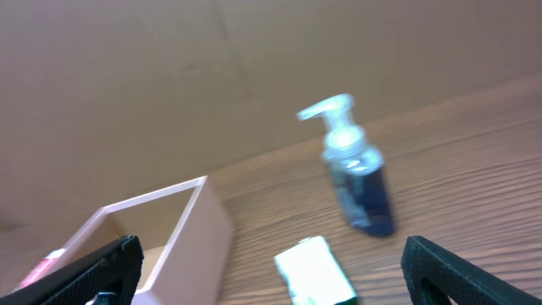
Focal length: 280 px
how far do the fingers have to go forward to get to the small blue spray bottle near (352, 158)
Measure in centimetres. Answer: Roughly 19.0 centimetres.
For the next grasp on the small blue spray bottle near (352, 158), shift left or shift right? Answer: The small blue spray bottle near (352, 158)? right.
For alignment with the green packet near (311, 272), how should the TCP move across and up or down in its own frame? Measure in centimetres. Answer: To line the gripper up with the green packet near (311, 272) in its own frame, it should move 4.2 centimetres right and 15.4 centimetres down.
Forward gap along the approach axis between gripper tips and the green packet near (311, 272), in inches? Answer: About 5.1 inches.
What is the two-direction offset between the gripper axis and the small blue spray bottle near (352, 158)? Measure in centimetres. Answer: It's 8.7 centimetres right and 5.6 centimetres down in the gripper's frame.
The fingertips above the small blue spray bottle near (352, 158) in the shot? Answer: No.
